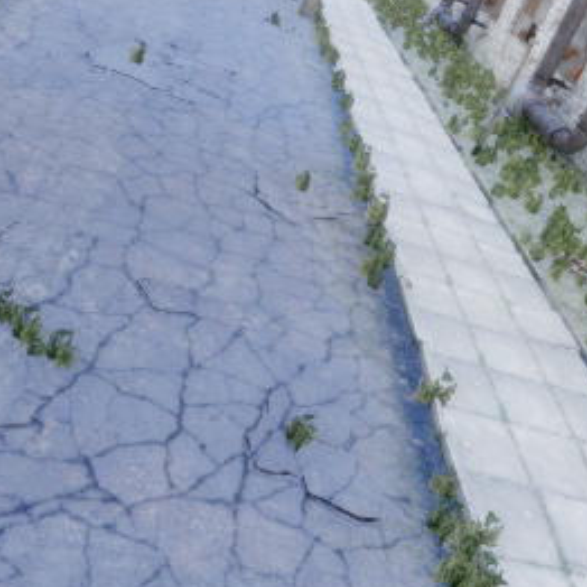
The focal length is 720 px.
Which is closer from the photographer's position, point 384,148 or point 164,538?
point 164,538

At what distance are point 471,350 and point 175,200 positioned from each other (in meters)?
4.79

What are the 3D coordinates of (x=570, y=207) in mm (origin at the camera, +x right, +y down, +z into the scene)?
(6915, -2212, 17402)

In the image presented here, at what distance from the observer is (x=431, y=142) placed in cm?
1769

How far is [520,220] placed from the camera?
15333 mm

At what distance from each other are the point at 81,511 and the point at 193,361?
217cm

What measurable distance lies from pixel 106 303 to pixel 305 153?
683cm

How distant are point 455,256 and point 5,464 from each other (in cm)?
843

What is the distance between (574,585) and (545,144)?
15.6 metres

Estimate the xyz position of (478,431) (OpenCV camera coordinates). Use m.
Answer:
(2.22, 1.54, 8.88)

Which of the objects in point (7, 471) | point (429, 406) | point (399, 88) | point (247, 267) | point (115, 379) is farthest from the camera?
point (399, 88)

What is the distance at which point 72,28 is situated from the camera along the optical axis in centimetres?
1512

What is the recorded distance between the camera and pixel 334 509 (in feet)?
23.5

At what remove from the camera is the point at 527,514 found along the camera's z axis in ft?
26.4

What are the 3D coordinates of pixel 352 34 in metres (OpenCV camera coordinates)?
(2.23, -9.67, 25.25)

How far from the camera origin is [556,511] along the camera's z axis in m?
8.21

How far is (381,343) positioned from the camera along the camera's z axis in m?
9.63

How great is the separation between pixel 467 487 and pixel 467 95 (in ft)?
55.5

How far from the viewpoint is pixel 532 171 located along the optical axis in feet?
59.7

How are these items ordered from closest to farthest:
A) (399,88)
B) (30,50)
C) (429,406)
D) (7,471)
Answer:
(7,471) < (429,406) < (30,50) < (399,88)

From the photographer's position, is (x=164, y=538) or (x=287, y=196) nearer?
(x=164, y=538)

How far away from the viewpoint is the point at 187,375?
7875 millimetres

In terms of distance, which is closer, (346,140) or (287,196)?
(287,196)
